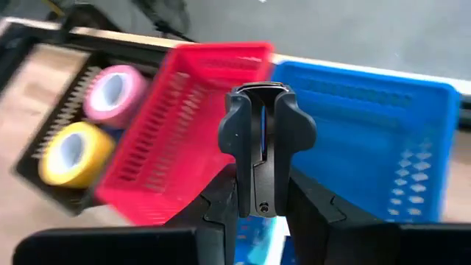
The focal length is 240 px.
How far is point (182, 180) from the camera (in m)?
0.230
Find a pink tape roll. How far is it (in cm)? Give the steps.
Pixel: (115, 94)
Endpoints: (103, 122), (127, 66)
Apparent size = √((127 - 103)² + (122 - 66)²) = 61 px
True size ≈ 6.2 cm
Distance = focal length × true size / apparent size = 240 × 6.2 / 61 = 24.4 cm
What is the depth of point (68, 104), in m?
0.261
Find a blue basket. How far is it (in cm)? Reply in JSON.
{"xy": [385, 116], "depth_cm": 17.7}
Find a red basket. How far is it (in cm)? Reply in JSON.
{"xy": [169, 160], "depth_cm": 24.0}
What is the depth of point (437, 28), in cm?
110.3
